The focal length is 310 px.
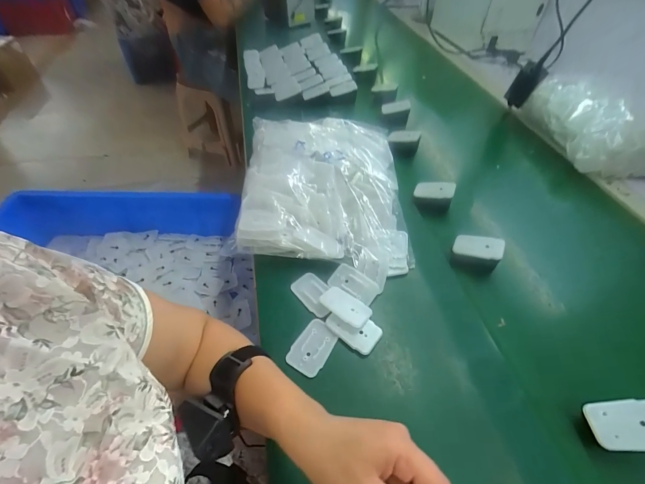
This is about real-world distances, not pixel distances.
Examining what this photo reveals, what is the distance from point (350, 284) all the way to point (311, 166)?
0.20 metres

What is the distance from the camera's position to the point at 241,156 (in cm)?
150.6

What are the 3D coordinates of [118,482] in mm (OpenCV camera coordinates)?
(-123, 144, 188)

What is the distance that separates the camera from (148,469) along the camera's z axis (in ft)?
0.66

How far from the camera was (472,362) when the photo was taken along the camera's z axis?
38.1cm

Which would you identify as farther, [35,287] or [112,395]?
[112,395]

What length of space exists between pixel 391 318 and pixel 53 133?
2139 mm

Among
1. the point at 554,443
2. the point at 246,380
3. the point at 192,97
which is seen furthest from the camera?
the point at 192,97

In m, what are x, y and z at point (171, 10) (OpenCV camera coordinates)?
(-0.524, -0.802, 1.083)

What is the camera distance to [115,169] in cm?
178.6

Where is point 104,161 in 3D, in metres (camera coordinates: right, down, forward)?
(-1.228, -0.456, 1.762)

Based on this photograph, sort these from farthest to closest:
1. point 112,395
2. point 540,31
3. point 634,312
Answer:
point 540,31
point 634,312
point 112,395

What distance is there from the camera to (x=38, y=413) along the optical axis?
161mm

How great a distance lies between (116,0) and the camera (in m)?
1.63

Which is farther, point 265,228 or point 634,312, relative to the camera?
point 634,312

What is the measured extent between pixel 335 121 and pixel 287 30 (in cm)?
69.0

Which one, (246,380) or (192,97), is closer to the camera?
(246,380)

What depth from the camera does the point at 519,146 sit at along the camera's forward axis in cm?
70.9

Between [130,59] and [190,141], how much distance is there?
0.67 meters

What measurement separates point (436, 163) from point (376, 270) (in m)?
0.33

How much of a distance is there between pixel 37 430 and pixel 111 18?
2180 millimetres

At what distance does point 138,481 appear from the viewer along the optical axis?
0.20 m

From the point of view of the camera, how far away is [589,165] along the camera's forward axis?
585 millimetres
